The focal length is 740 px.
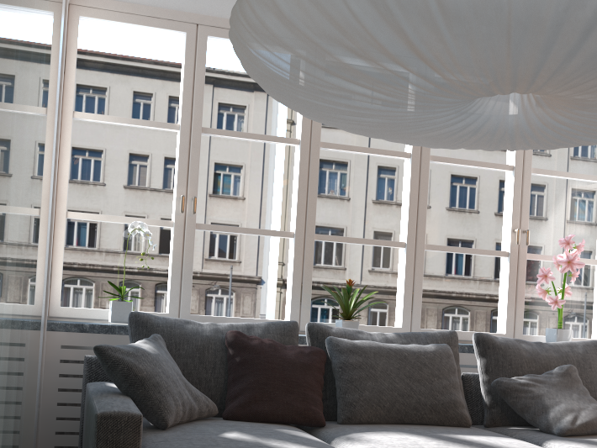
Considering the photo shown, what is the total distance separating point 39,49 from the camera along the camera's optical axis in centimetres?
152

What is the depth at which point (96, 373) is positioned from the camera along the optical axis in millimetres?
3277

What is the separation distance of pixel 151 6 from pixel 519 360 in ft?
8.85

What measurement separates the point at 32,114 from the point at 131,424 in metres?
1.28

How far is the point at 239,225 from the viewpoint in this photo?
58.5 metres

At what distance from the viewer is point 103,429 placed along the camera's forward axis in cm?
232

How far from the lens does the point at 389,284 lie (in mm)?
53649

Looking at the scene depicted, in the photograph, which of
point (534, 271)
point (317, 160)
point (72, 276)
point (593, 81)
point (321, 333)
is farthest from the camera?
point (72, 276)

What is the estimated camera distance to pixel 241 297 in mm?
57575

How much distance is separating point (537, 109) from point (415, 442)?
4.80 ft

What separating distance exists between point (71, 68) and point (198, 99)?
0.69 meters

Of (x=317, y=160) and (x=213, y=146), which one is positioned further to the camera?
(x=213, y=146)

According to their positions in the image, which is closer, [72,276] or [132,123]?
[132,123]

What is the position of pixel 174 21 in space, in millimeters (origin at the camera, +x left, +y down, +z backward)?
(678, -1096, -4144)

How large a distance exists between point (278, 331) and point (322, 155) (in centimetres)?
5277

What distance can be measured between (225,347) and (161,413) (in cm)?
65

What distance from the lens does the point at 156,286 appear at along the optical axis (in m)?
58.3

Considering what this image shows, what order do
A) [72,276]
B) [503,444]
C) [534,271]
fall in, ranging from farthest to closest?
[72,276]
[534,271]
[503,444]

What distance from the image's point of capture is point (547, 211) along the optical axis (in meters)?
51.9

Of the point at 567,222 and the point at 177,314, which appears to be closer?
the point at 177,314

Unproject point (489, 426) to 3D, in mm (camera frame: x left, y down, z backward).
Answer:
(-948, 1004, -3671)

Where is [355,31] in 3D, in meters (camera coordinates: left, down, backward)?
(-0.12, -0.40, -1.61)

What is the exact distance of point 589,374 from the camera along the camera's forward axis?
12.8 feet
